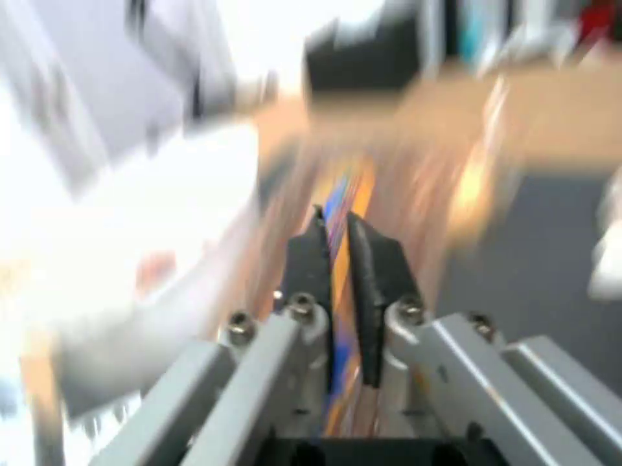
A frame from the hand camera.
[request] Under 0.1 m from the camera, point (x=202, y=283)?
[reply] No
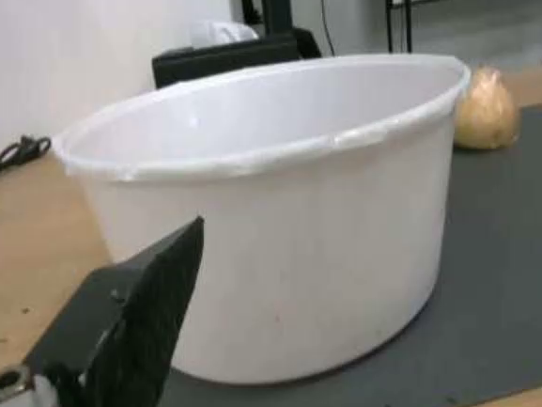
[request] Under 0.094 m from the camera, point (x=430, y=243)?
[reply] No
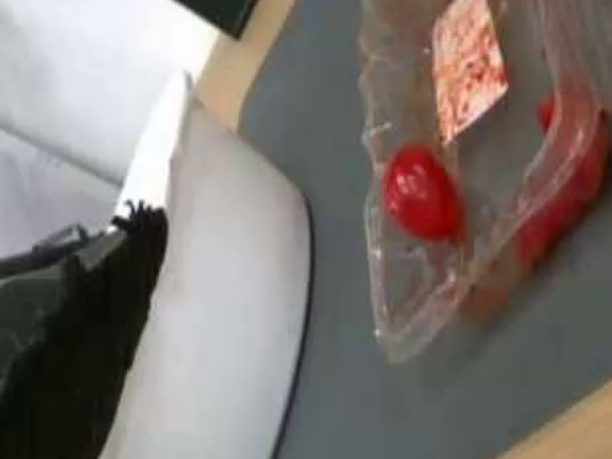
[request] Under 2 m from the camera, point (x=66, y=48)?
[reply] Yes
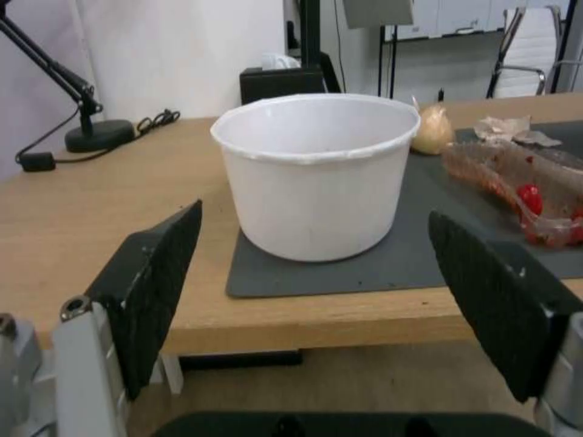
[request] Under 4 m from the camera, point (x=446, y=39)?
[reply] Yes
